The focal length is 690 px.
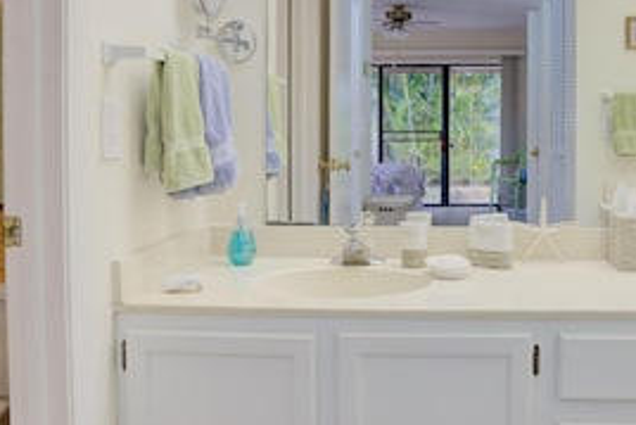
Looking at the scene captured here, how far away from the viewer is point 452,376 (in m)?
1.64

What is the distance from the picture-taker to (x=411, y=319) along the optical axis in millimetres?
1644

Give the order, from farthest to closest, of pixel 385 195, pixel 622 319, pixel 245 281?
pixel 385 195, pixel 245 281, pixel 622 319

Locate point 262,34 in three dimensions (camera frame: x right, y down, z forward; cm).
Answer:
(-17, -56, 219)

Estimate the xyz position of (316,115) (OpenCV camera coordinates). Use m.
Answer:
(0.01, -0.33, 2.34)

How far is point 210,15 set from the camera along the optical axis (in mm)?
2072

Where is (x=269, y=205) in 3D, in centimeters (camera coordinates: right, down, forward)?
(-14, -3, 227)

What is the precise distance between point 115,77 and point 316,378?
0.85 m

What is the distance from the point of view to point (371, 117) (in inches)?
95.6

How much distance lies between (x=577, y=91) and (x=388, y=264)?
0.81 m

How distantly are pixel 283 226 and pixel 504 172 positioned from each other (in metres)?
0.75

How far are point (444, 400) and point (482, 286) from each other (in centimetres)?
32

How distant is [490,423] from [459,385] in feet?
0.38

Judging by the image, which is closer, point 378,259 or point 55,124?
point 55,124

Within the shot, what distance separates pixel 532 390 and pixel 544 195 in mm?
748

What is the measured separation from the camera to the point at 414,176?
2.35 metres

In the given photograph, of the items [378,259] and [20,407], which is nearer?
[20,407]

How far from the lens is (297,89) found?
2315 millimetres

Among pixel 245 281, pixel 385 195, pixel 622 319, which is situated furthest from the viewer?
pixel 385 195

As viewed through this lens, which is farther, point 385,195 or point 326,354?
point 385,195

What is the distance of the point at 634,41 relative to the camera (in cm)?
199

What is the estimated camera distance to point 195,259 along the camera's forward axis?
2176 millimetres

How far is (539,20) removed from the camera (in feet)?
7.24
